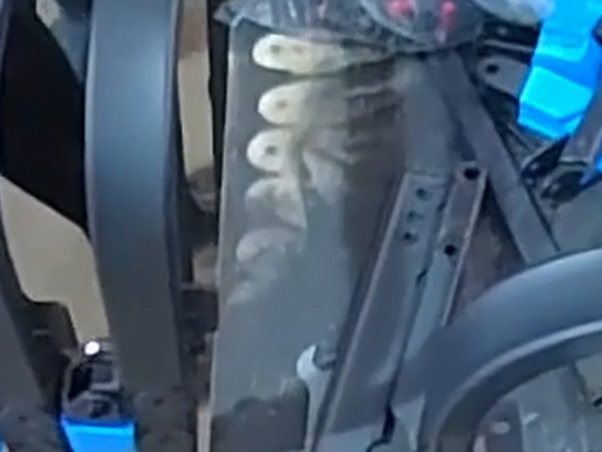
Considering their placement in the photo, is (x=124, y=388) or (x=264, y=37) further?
(x=264, y=37)

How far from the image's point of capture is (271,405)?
0.66 m

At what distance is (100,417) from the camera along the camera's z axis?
0.55 metres

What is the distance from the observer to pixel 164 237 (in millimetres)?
437

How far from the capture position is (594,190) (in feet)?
2.32

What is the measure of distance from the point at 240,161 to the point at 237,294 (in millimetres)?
99

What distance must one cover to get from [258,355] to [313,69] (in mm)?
222

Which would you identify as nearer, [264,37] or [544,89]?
[544,89]

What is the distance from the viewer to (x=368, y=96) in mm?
772

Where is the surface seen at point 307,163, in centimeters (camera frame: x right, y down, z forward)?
(0.5, -4.1, 75.2)

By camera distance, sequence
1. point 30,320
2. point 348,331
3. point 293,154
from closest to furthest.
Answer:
1. point 30,320
2. point 348,331
3. point 293,154

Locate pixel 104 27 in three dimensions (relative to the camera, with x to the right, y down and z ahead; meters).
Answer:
(-0.070, -0.071, 0.421)

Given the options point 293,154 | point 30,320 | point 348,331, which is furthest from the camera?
point 293,154

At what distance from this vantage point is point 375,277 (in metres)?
0.69

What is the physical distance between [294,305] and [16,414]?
0.20m

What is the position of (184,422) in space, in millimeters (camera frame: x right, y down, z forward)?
(-57, 98, 577)

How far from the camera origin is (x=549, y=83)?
0.73m

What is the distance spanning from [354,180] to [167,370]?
249mm

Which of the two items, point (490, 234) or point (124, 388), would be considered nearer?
point (124, 388)

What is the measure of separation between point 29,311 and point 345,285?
0.24 m

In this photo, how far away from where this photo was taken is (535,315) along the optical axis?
354 mm

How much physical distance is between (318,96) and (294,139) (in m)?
0.04

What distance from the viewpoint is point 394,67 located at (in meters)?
0.78
